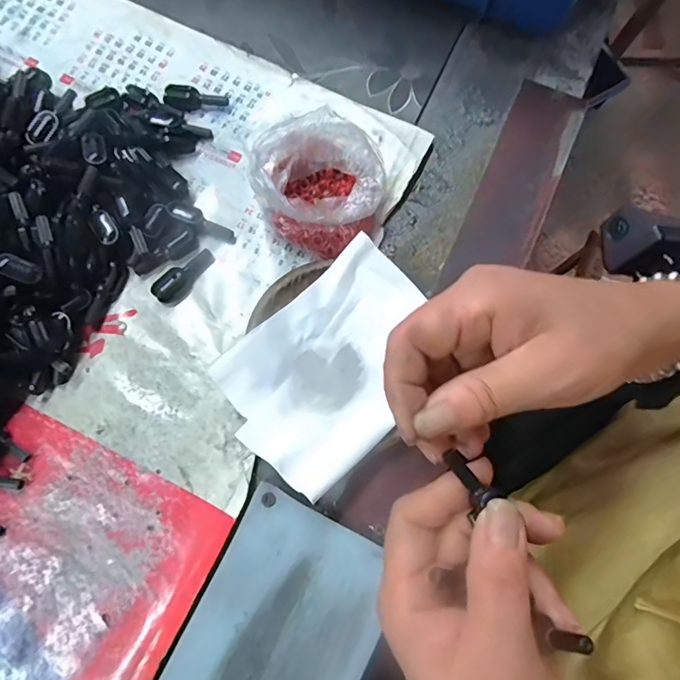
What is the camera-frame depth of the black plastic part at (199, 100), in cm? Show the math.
Edges: (163, 94), (228, 105)
Physical span across the view ≈ 4.5 cm
Span in pixels = √((228 - 163)² + (105 - 94)²) = 66 px
Focal length ≈ 470 px
Distance from the camera = focal length × physical span / span in pixels = 470 × 4.5 / 66 = 32.0 cm
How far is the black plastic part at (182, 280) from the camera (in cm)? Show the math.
Edges: (157, 300), (211, 252)
Physical span across the view ≈ 4.5 cm
Span in pixels = √((211 - 157)² + (300 - 252)²) = 72 px
Distance from the camera = focal length × physical span / span in pixels = 470 × 4.5 / 72 = 29.4 cm
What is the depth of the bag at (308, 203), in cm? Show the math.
Edges: (324, 106), (324, 259)
Physical span across the view ≈ 9.5 cm
Span in pixels = 259 - 106 = 153 px
Distance from the camera = focal length × physical span / span in pixels = 470 × 9.5 / 153 = 29.2 cm
